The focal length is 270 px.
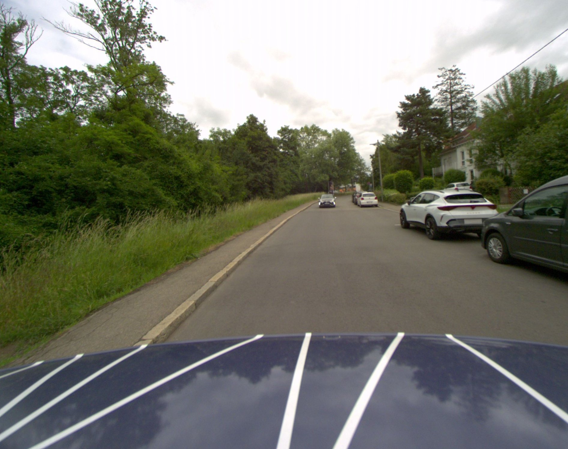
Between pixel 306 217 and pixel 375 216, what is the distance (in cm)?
475

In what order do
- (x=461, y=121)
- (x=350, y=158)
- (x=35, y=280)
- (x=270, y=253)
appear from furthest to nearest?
(x=350, y=158), (x=461, y=121), (x=270, y=253), (x=35, y=280)

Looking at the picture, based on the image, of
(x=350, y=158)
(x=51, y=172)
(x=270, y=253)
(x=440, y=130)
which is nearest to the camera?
(x=270, y=253)

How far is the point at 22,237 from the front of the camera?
8.10 m

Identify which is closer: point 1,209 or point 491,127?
point 1,209

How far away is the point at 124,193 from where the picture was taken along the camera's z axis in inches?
417

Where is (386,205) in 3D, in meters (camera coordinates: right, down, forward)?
(9.41, -1.69, 24.20)

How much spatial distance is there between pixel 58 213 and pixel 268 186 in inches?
823

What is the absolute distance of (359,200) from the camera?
26740mm

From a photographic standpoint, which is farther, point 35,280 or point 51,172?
point 51,172

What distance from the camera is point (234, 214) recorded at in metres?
13.9

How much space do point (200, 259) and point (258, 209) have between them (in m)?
11.3

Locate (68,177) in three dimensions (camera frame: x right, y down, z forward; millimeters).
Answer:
(-7080, -1602, 9691)

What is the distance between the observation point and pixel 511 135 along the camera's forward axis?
20667 millimetres

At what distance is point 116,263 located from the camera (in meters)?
6.12

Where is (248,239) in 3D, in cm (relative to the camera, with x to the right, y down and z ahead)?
(-126, 51, 1051)

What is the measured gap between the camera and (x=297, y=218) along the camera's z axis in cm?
1802

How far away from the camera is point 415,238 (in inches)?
334

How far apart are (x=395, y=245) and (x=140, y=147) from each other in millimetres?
14893

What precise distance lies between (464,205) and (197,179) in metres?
11.8

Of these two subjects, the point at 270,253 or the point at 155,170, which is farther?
the point at 155,170

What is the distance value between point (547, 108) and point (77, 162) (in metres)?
30.3

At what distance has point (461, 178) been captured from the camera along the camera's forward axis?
28.1 meters
